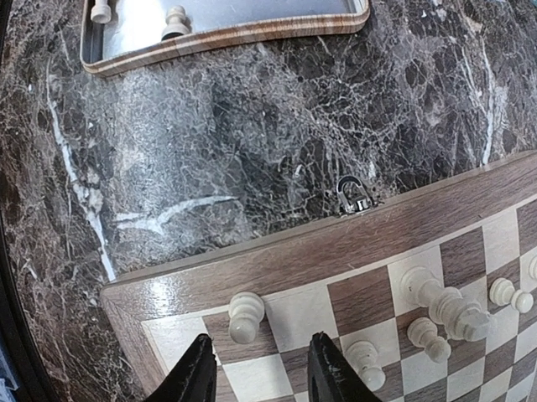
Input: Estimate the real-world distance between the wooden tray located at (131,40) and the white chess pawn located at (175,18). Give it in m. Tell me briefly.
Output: My estimate is 0.034 m.
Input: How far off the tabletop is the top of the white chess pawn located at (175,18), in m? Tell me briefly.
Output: Its top is 0.019 m up.
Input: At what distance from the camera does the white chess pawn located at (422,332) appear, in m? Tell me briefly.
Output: About 0.118 m from the camera.
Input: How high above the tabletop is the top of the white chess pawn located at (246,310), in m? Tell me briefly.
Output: It reaches 0.047 m.
